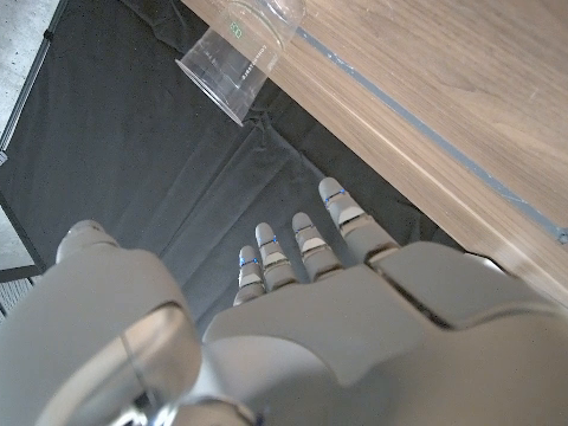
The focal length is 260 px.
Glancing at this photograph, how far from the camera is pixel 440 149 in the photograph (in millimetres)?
314

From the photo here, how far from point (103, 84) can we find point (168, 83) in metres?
0.240

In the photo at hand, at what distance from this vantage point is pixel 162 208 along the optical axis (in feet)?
2.120

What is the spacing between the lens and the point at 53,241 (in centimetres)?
73.7

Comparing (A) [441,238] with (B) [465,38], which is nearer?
(B) [465,38]

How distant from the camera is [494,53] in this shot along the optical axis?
179mm

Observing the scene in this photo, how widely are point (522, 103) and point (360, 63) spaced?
5.58 inches

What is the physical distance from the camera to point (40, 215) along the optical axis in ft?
2.488

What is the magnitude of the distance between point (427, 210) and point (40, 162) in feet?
3.626

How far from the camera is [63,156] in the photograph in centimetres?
74.4

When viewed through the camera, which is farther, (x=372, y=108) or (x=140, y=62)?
(x=140, y=62)

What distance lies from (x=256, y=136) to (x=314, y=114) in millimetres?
132

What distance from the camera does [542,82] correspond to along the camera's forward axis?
17.4 cm

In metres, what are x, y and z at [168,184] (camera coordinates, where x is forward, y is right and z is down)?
(0.646, -0.302, -0.070)

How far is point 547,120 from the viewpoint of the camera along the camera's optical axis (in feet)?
0.630

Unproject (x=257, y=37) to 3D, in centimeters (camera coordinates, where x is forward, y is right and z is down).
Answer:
(25.9, -2.8, -15.7)

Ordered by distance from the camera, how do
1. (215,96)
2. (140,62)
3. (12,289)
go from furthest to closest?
1. (12,289)
2. (140,62)
3. (215,96)

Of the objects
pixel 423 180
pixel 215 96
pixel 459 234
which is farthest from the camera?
pixel 459 234

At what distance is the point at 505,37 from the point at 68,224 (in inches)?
38.46

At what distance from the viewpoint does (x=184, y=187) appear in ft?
2.084

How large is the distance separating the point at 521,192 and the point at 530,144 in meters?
0.071

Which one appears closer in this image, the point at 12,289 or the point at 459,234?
the point at 459,234

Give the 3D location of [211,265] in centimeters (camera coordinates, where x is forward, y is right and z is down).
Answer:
(60.9, -17.7, 11.6)
